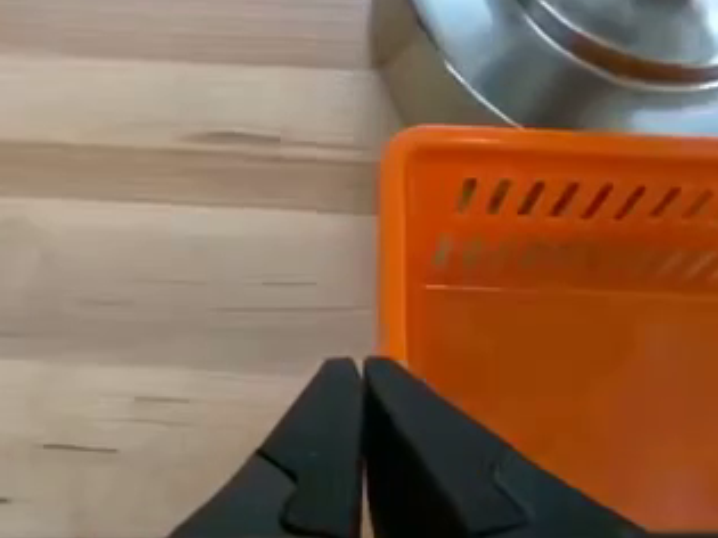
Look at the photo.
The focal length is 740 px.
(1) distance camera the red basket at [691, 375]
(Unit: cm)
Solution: Around 18.7 centimeters.
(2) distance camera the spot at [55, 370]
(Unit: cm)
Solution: Around 17.4 centimeters.
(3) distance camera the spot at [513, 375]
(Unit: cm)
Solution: Around 18.3 centimeters.
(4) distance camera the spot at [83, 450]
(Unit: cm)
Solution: Around 16.9 centimeters.
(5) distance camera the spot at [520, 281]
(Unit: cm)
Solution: Around 18.7 centimeters.
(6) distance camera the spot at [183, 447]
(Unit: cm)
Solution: Around 17.1 centimeters.
